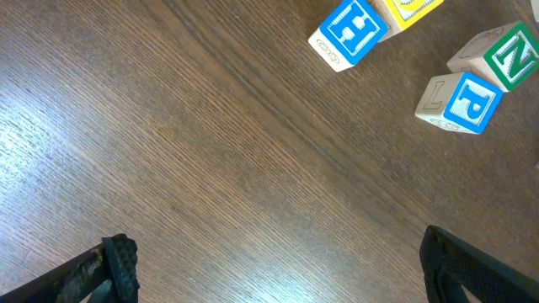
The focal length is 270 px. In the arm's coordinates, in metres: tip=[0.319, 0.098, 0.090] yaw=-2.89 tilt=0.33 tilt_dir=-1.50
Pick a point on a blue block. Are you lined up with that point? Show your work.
Blue block: at (476, 98)
Where the gripper would land: (260, 179)
Offset right in the picture ≈ 0.132 m
Offset up in the picture ≈ 0.059 m
Picture right, in the arm's axes = (cos(yaw), sin(yaw)) = (cos(-2.89), sin(-2.89)) = (-0.969, -0.249)
Picture up, in the arm's axes = (-sin(yaw), cos(yaw)) = (0.249, -0.969)
Move = offset right × picture right + offset up × picture up = 0.132 × (-0.969, -0.249) + 0.059 × (0.249, -0.969) = (-0.113, -0.090) m
Goal = tip + move = (0.319, 0.098) + (-0.113, -0.090) = (0.206, 0.008) m
Distance to move = √((-0.113)² + (-0.090)²) = 0.144 m
Lined up (within 0.02 m)? 0.144 ≥ 0.02, so no
